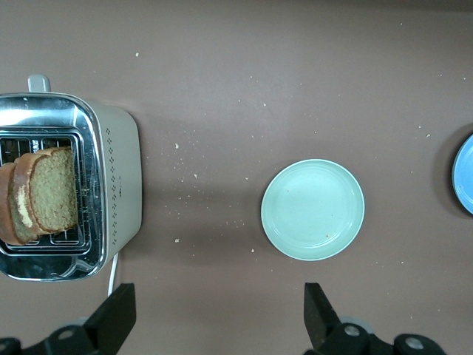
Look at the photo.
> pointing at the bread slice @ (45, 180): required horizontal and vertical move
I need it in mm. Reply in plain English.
Before approaching the bread slice @ (45, 180), the arm must first move 220 mm left and 47 mm up.
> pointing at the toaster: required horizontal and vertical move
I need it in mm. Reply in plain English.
Before approaching the toaster, the arm must first move 234 mm left and 122 mm up.
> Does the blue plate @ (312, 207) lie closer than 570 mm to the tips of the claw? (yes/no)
yes
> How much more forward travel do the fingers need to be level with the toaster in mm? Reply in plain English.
The along-axis distance from the fingertips to the toaster works out to 195 mm.
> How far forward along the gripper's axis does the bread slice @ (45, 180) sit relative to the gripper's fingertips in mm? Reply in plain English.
Projected onto the approach axis, the distance from the fingertips to the bread slice @ (45, 180) comes to 178 mm.
